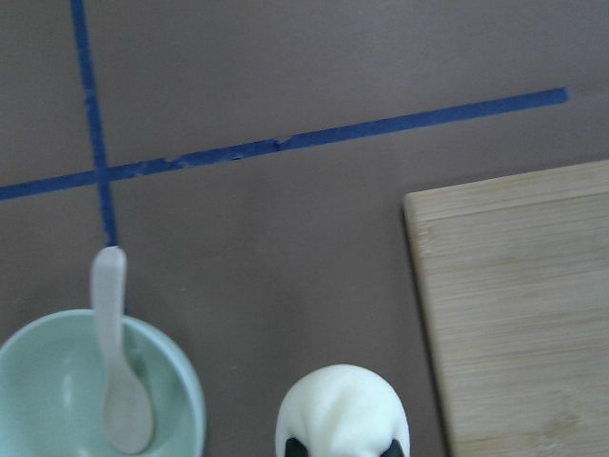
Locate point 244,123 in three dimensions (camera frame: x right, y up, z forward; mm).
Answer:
(-43, 73, 310)

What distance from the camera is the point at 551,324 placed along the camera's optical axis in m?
0.270

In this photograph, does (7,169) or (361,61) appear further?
(7,169)

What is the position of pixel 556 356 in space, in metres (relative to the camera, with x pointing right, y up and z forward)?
(0.153, -0.079, 0.269)

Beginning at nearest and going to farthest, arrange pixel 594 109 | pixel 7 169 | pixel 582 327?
pixel 582 327, pixel 594 109, pixel 7 169

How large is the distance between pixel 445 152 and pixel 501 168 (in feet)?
0.124

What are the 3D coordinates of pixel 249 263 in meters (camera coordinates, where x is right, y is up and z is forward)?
(-0.039, -0.025, 0.305)

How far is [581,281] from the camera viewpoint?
0.886 ft

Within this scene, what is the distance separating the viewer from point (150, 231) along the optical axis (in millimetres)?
313

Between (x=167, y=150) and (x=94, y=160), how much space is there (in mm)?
55

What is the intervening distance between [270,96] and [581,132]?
0.687 feet

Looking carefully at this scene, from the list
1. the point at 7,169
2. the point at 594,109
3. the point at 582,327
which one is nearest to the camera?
the point at 582,327

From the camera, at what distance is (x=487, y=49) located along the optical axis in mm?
297

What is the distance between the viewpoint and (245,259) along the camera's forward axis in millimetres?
306

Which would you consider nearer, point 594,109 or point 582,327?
point 582,327

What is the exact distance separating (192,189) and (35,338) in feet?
0.440

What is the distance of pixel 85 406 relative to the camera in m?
0.301

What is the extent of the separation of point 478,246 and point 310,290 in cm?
11.2

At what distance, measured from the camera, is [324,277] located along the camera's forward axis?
0.300 meters

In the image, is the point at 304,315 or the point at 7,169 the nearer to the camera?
the point at 304,315

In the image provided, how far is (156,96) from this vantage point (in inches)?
12.48

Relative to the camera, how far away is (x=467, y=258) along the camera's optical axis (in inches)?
10.89
